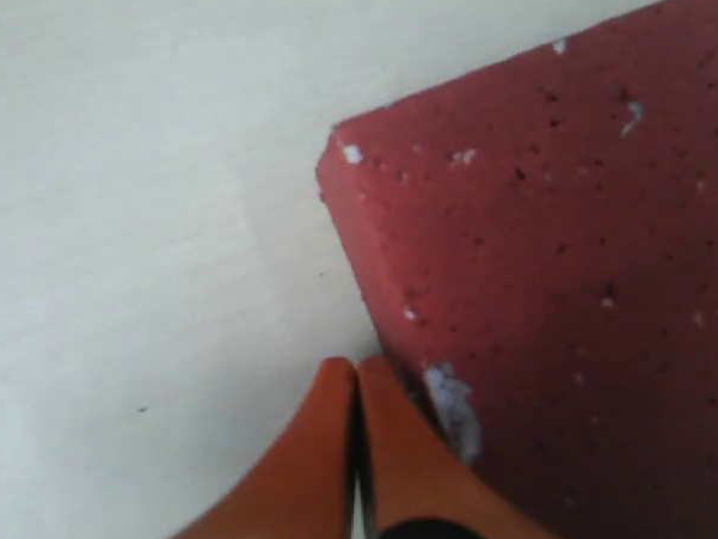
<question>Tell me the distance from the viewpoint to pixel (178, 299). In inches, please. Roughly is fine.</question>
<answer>6 in</answer>
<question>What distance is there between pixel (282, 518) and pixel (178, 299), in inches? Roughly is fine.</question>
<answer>3 in</answer>
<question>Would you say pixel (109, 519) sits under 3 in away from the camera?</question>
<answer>nope</answer>
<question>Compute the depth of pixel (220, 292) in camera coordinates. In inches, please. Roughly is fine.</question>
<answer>6 in</answer>
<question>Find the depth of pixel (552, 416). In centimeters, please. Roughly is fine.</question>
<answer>10 cm</answer>
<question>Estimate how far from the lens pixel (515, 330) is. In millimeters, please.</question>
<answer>105 mm</answer>
